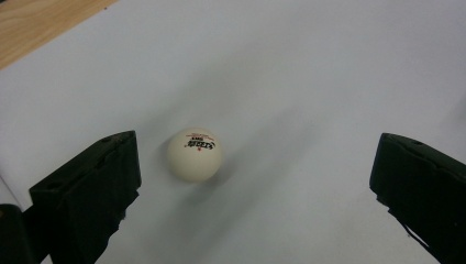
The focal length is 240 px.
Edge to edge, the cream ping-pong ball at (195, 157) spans 3.7 cm.
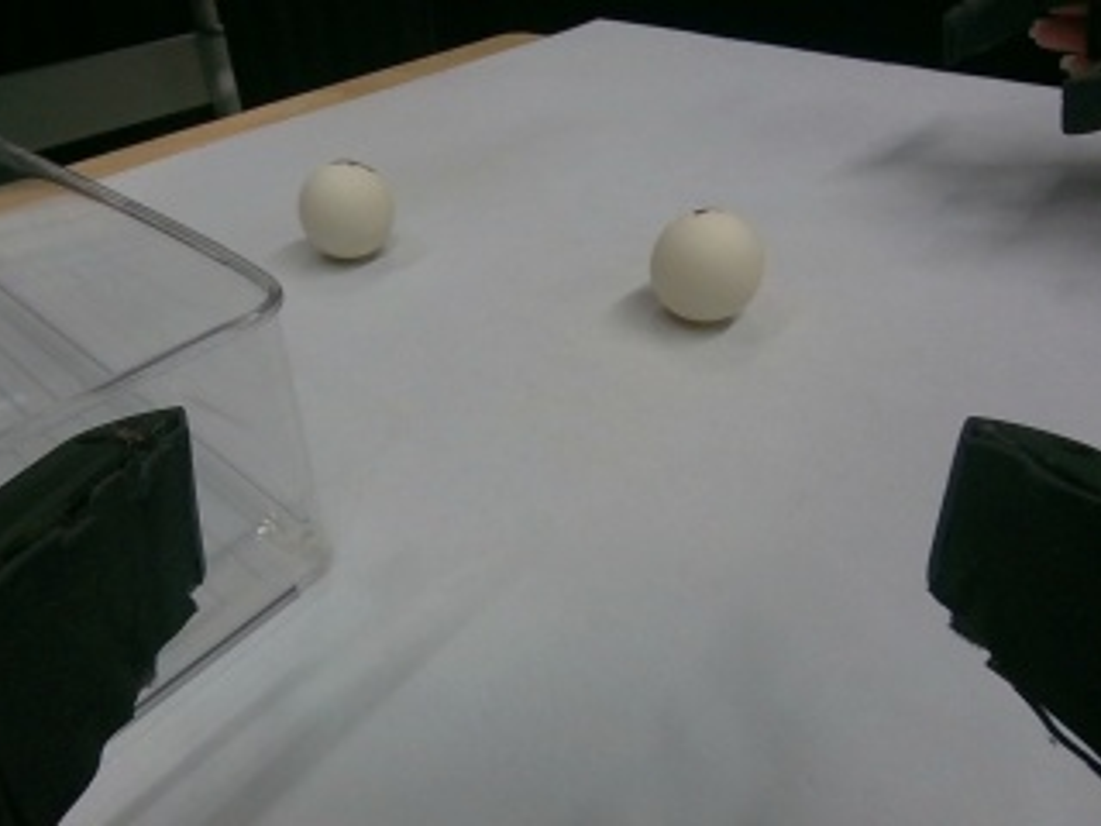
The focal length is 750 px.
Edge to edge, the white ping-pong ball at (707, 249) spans 3.8 cm.
